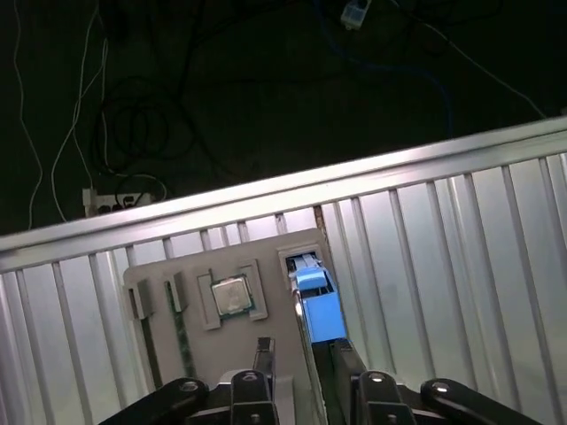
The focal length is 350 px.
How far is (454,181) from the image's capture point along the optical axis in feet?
1.18

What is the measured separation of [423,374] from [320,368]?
0.21 metres

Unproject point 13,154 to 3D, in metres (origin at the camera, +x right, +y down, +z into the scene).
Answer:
(-0.944, -0.220, 1.213)

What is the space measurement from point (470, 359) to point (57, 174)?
132.8 cm

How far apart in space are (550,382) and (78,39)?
1.52 meters

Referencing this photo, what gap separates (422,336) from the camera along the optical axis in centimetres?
35.8

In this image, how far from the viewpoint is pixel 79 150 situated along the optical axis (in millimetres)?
1205

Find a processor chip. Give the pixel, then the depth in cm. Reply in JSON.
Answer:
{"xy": [229, 294], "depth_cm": 34.0}

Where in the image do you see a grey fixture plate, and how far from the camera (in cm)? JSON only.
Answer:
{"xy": [267, 248], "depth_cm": 35.3}

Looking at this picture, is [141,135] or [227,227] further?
[141,135]

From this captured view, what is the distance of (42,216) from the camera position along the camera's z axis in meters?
1.20

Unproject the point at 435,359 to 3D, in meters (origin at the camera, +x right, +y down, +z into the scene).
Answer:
(0.156, 0.146, 0.358)

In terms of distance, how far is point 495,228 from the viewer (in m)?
0.36

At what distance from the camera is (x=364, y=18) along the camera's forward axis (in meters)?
1.18

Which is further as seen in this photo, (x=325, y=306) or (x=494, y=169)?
(x=494, y=169)

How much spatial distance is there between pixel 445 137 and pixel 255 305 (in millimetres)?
1092

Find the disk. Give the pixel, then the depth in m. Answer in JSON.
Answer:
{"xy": [316, 305], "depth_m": 0.201}

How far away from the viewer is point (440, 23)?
1.18 metres

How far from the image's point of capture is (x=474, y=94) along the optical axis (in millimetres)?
1191

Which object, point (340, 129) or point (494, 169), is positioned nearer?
point (494, 169)
